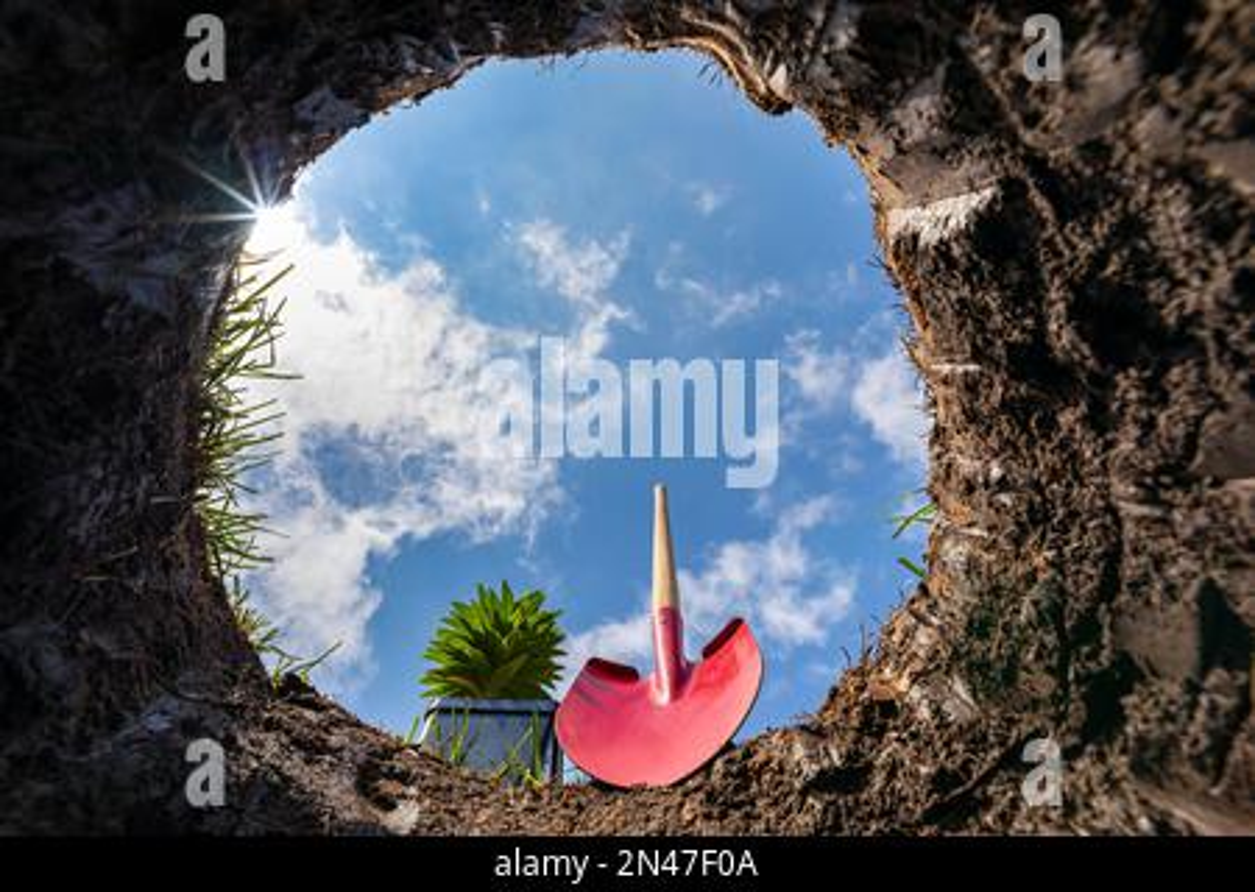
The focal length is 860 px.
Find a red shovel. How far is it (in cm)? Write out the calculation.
Location: (662, 701)
Opposite edges: (614, 784), (665, 491)
Apparent span = sqrt((665 - 614)^2 + (784 - 491)^2) = 297 px
True span: about 38.0 cm
Depth = focal length * true span / apparent span = 860 * 38.0 / 297 = 110.0 cm
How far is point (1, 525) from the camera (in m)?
0.692
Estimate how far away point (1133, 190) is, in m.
0.622
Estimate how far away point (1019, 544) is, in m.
0.751
